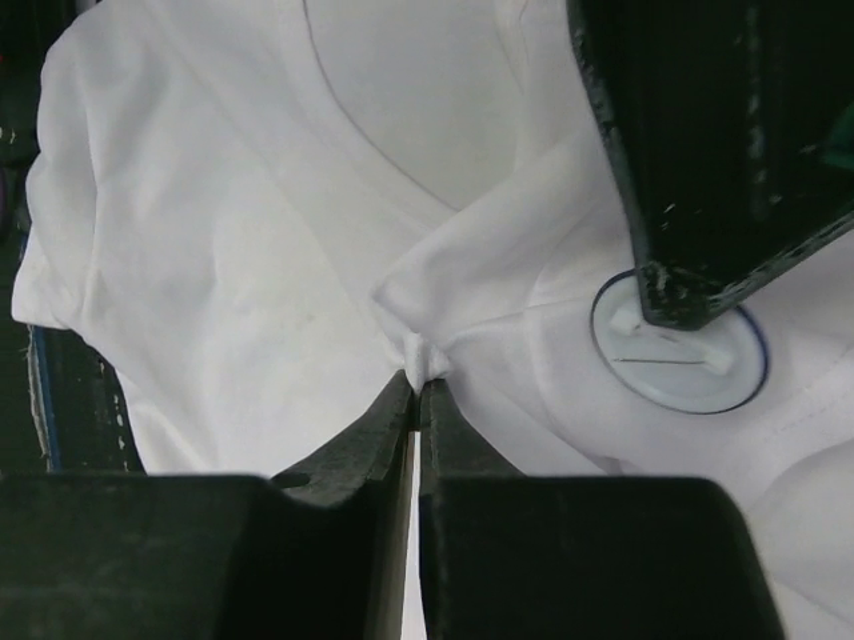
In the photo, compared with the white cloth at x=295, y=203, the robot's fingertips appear lower.
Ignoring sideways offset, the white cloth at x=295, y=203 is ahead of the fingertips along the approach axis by 10.9 centimetres.
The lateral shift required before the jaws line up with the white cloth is 6.0 centimetres left.
